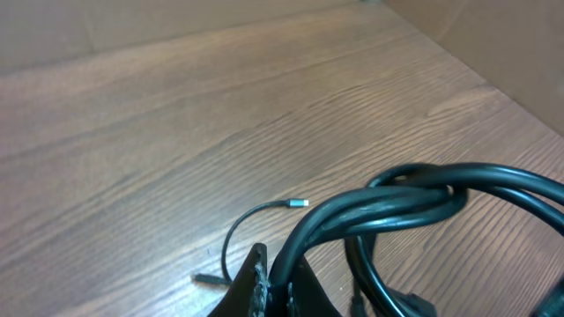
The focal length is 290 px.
how far away is point (161, 235) from the camera in this shot
Give it in centimetres.
=> 33.2 centimeters
depth of point (42, 272)
Give it in centimetres.
=> 28.9 centimeters
Compute the depth of point (121, 270) in camera coordinates. Give it in centimetres.
=> 30.3 centimeters
For point (447, 258) and point (176, 302), which is farther from the camera?
=> point (447, 258)
Depth of point (71, 194) from the viewer, in centimetres?
=> 34.0 centimeters
How far away from the viewer does point (99, 156) sit, in centimetres?
=> 37.4 centimeters
